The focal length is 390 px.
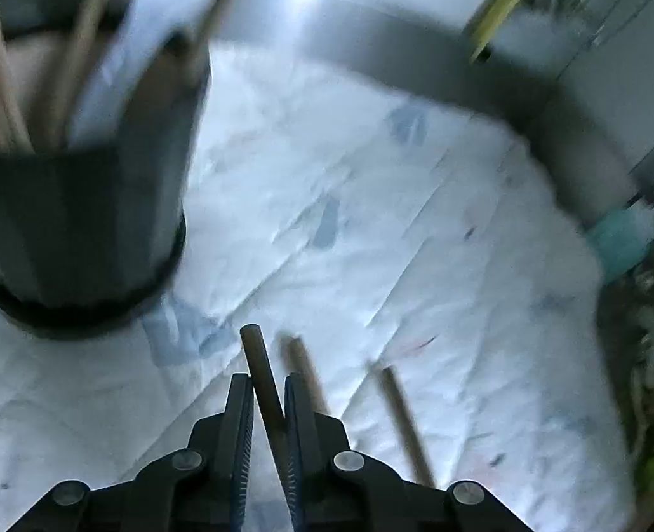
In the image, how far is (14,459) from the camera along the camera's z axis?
0.11 meters

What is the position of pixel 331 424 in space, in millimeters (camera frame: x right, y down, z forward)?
(2, 41, 96)

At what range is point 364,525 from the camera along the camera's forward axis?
62mm

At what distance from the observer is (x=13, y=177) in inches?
2.90

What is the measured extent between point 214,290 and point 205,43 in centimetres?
12.4

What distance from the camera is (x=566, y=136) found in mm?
433

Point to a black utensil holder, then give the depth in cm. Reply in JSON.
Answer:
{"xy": [68, 222], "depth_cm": 9.6}

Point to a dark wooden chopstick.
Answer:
[262,368]

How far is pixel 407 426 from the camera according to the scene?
0.19 m

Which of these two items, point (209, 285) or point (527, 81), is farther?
point (527, 81)

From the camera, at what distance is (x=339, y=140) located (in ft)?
0.98

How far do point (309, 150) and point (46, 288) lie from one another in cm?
20.9

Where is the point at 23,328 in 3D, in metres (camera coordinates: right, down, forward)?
(-0.135, 0.028, 0.135)

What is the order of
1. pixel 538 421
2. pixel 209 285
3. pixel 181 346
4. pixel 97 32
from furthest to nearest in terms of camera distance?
1. pixel 538 421
2. pixel 209 285
3. pixel 181 346
4. pixel 97 32

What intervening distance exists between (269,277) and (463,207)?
197 millimetres

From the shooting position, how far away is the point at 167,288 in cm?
18.1

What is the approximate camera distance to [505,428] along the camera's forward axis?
0.730ft

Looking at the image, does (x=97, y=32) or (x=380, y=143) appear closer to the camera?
(x=97, y=32)

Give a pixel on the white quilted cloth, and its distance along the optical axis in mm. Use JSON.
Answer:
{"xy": [399, 222], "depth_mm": 280}

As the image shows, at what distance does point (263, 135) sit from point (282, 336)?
0.501 ft
